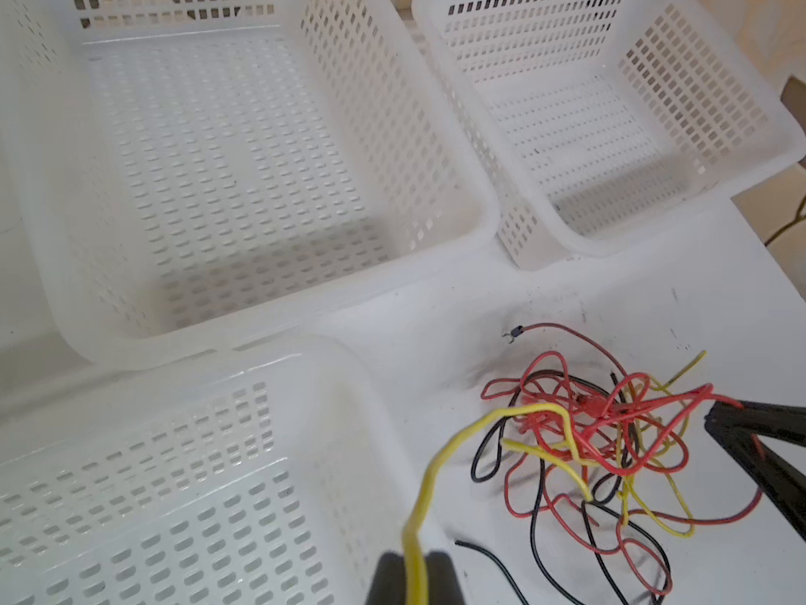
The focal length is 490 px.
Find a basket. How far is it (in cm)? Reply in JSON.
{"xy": [248, 176], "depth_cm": 40.5}
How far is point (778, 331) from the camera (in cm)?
51.7
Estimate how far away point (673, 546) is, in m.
0.387
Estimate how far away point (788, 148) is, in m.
0.476
